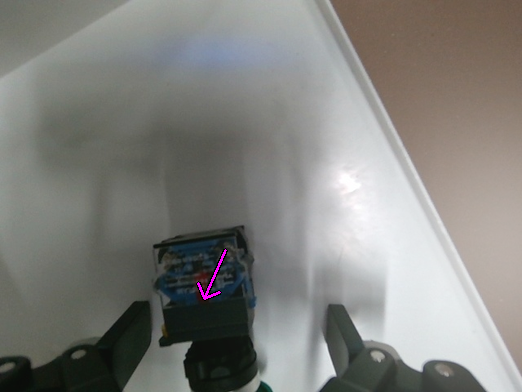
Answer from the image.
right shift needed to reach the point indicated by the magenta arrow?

nope

